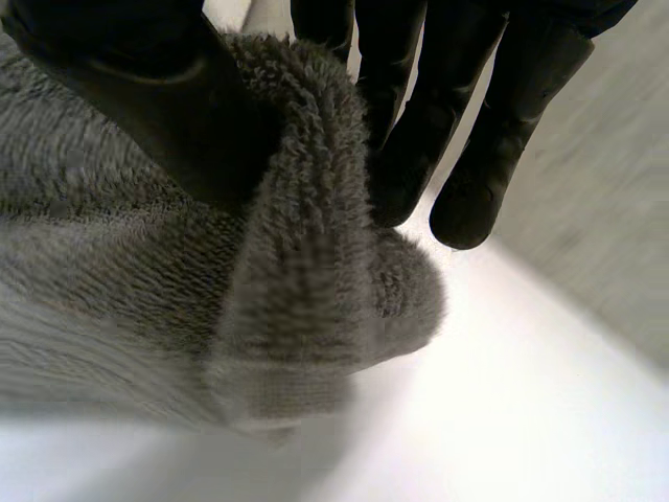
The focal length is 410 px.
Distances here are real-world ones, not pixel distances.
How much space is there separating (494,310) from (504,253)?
0.240 meters

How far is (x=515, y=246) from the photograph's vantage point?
2.109ft

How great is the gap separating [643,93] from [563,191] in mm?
152

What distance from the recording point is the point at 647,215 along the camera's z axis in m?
0.544

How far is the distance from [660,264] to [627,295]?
0.187 ft

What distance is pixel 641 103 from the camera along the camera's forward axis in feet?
1.752

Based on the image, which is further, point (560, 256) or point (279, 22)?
point (279, 22)

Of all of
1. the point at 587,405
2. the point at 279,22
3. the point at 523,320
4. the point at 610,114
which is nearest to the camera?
the point at 587,405

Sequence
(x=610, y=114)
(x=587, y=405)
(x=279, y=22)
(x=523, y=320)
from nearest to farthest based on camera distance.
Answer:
1. (x=587, y=405)
2. (x=523, y=320)
3. (x=610, y=114)
4. (x=279, y=22)

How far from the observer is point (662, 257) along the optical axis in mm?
541

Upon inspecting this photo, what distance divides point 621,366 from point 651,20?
0.438 meters

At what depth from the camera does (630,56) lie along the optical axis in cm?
53.5

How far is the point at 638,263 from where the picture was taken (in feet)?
1.826

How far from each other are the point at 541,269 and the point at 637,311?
0.131 metres

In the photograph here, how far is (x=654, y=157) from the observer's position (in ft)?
1.749

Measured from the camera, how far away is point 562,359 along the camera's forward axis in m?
0.420

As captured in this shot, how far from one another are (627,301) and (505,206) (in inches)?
8.34

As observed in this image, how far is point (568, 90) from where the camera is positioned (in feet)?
1.895

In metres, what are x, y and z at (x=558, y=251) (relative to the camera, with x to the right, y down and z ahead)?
(0.339, 0.006, 0.609)

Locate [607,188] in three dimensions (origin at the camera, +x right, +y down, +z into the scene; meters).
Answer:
(0.384, -0.082, 0.566)

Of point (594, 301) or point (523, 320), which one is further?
point (594, 301)

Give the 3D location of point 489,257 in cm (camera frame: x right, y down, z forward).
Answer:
(23.0, 1.5, 59.6)

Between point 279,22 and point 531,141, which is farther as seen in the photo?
point 279,22
